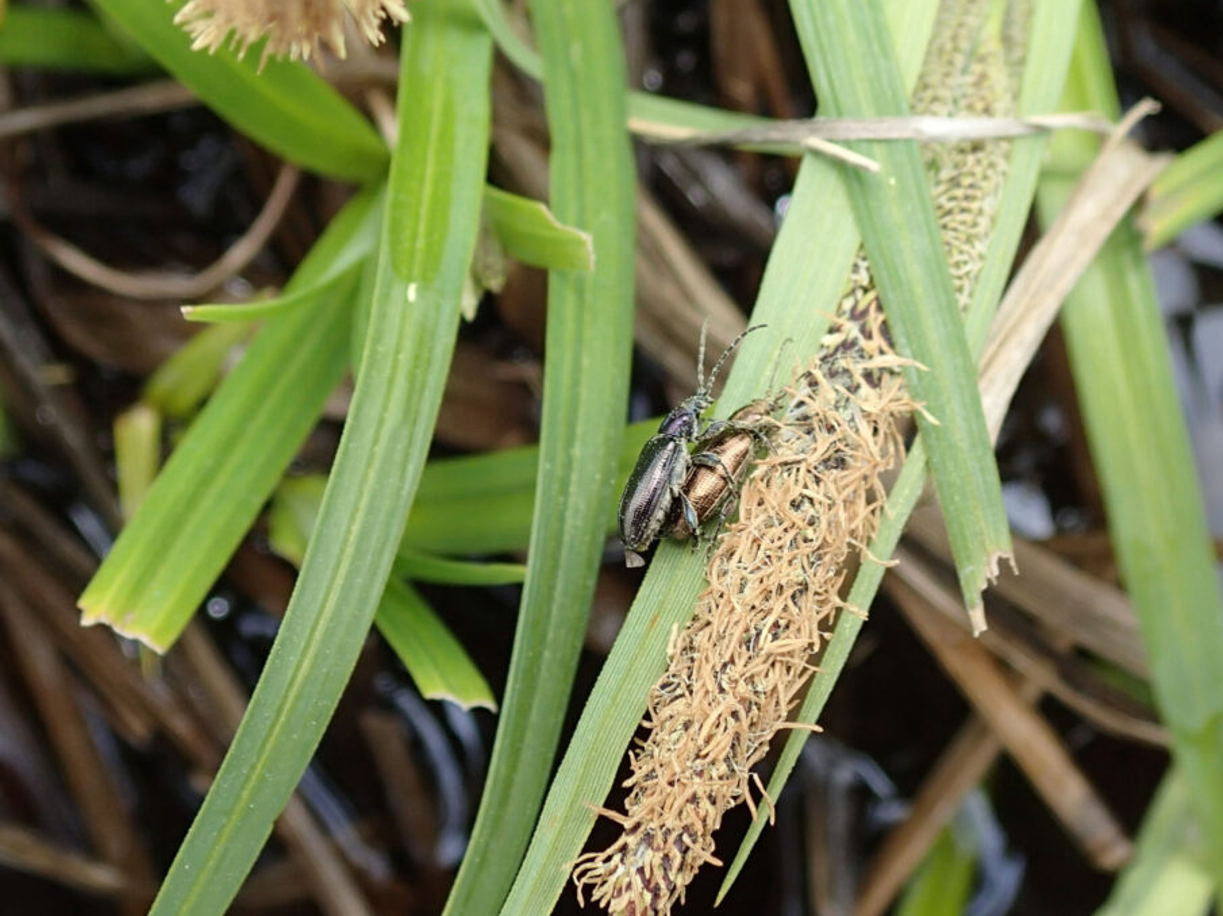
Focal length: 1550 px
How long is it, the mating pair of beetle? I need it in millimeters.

12 mm

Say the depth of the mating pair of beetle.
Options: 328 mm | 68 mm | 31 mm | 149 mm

68 mm

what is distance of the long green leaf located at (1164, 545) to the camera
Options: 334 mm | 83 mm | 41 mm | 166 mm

83 mm

